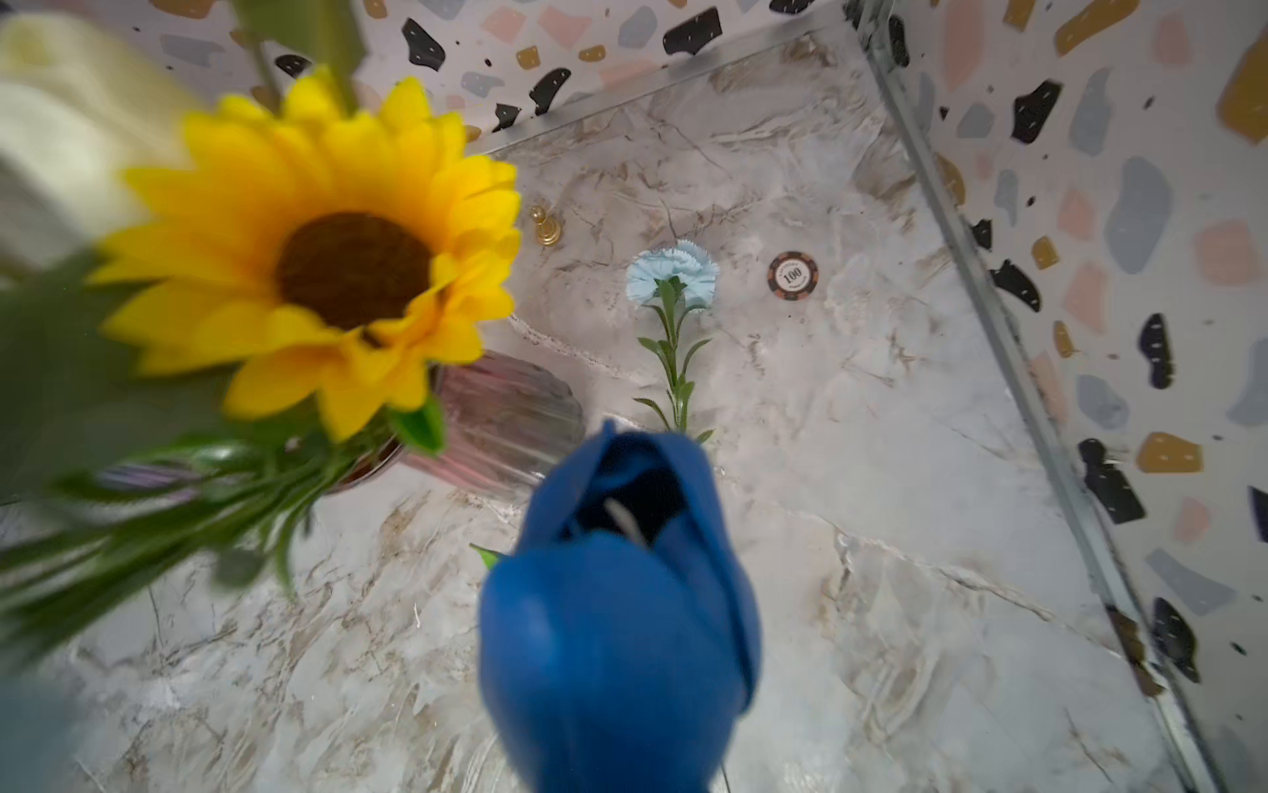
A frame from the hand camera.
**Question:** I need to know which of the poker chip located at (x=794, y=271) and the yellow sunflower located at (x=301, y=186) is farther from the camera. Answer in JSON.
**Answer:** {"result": "poker chip"}

